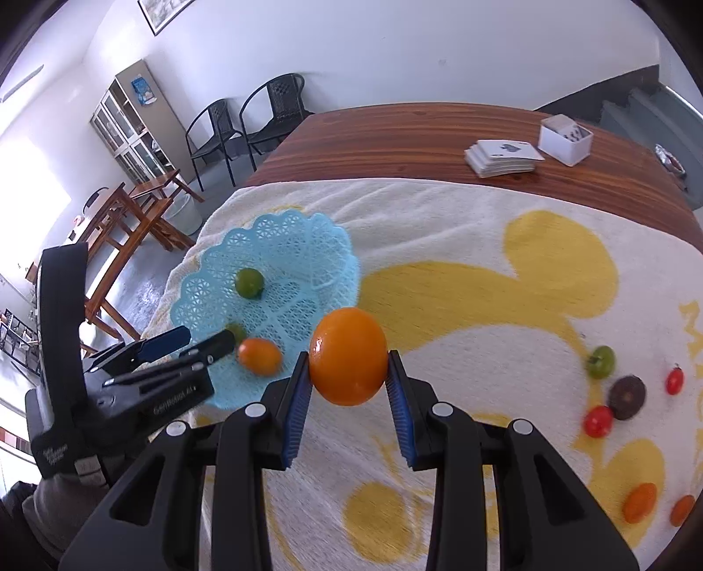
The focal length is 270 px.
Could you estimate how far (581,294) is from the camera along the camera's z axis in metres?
0.20

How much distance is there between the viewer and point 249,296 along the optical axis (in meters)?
0.29

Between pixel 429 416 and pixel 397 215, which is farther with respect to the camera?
pixel 397 215

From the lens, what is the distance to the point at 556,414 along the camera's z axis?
15.2 centimetres

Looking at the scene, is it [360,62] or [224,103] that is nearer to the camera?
[360,62]

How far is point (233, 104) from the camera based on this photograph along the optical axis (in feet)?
6.30

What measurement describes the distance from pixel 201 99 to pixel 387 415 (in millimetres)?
3102

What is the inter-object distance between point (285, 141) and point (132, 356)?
22.80 inches

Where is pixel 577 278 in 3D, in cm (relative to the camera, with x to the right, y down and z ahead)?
(23.7, -1.1, 20.5)

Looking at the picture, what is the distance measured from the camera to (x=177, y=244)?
1.83 metres

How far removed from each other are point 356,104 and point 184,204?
1503 mm

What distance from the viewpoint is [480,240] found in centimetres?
26.1

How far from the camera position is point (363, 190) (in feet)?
1.16

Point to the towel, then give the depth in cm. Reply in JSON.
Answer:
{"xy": [483, 246], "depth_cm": 25.7}

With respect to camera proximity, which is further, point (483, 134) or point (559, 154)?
point (483, 134)

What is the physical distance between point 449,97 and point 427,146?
1469 mm

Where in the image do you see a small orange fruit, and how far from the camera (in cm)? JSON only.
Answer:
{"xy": [260, 355], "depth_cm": 22.3}

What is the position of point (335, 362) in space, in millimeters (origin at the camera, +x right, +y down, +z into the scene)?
(-5, 28, 101)

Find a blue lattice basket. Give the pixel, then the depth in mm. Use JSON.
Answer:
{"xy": [303, 246], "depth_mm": 295}

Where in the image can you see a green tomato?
(601, 361)

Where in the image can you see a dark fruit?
(627, 396)

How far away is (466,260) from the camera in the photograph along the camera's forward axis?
0.836 feet

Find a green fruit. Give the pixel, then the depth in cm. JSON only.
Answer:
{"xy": [249, 283], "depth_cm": 28.1}
